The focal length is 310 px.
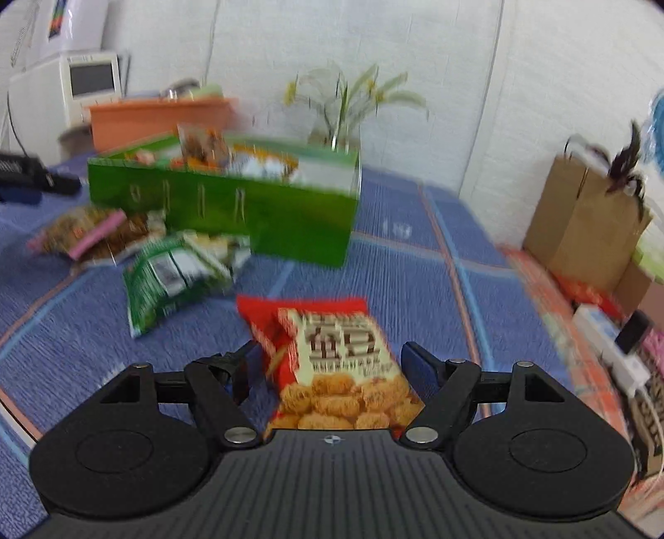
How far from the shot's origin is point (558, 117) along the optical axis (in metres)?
0.517

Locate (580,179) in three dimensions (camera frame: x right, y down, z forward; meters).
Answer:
(0.503, -0.183, 0.462)

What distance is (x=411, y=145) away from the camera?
2.075ft

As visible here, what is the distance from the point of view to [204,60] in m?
0.587

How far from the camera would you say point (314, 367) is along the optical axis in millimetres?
117

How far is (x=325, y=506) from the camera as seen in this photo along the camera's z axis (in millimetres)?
39

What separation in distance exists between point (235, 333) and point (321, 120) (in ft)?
1.632

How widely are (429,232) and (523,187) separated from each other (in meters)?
0.430

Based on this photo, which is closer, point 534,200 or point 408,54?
point 408,54

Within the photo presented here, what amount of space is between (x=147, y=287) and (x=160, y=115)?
0.423 metres

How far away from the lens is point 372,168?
66.8cm

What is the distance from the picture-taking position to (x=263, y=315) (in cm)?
14.8

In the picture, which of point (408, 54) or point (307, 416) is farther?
point (408, 54)

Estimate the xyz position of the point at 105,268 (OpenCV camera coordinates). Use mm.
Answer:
(-189, 0, 205)

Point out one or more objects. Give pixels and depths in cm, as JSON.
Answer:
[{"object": "red snack packet", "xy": [327, 356], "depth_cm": 12.3}, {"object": "green packet", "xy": [174, 273], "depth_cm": 17.1}, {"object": "pink-edged packet", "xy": [91, 236], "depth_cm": 19.9}]

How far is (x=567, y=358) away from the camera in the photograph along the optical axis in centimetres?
33.0

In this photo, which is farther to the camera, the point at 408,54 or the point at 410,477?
the point at 408,54

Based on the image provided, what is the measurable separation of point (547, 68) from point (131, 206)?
820mm
